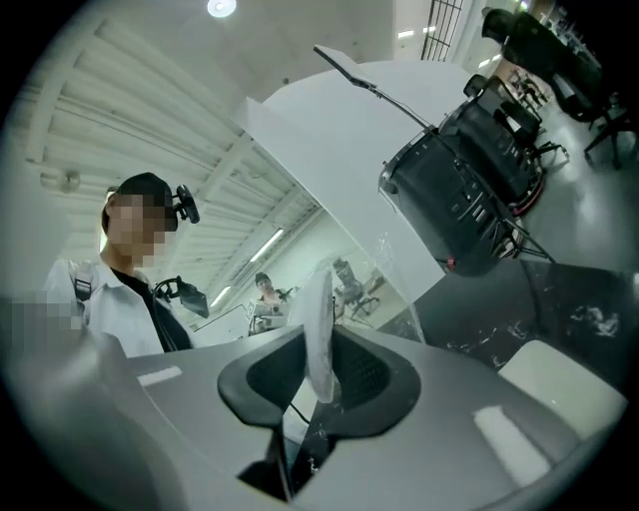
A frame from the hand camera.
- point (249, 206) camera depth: 2.51 m
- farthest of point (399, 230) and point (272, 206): point (272, 206)
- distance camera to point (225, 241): 2.81 m
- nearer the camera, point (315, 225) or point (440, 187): point (440, 187)
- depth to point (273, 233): 3.59 m
